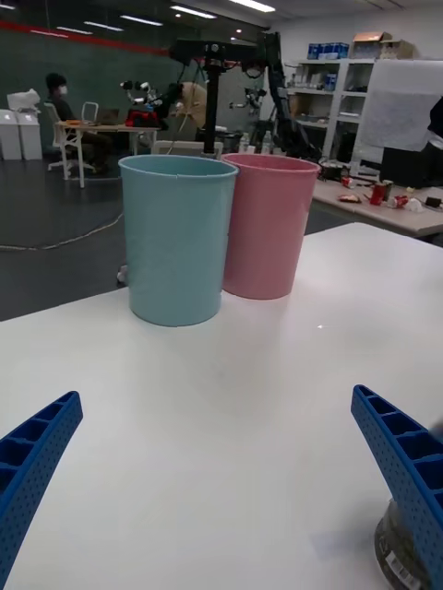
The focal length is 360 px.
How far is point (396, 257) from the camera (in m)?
0.882
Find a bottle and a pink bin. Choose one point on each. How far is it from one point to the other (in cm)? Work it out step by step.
Bottle: pixel (395, 553), depth ~ 25.9 cm
Pink bin: pixel (269, 226), depth ~ 57.2 cm
Offset across the image ~ 30.1 cm
Depth offset = 57.2 - 25.9 = 31.3 cm
Distance = sqrt(offset across the image**2 + depth offset**2) = sqrt(30.1**2 + 31.3**2) = 43.4 cm
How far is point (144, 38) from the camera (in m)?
6.637
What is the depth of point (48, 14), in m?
5.608
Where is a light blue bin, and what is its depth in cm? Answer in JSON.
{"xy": [177, 241], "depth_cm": 47.6}
